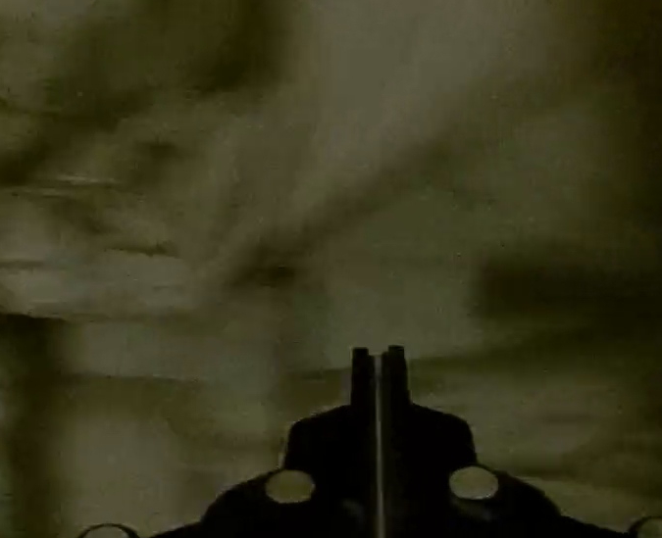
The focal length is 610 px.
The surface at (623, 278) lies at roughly 163 mm from the camera.
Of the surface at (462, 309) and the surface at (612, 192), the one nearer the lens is the surface at (612, 192).
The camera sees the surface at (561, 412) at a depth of 172 mm.
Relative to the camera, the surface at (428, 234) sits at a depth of 197 mm.
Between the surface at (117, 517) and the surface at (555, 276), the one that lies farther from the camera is the surface at (117, 517).
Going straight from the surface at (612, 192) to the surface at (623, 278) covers 26 mm.
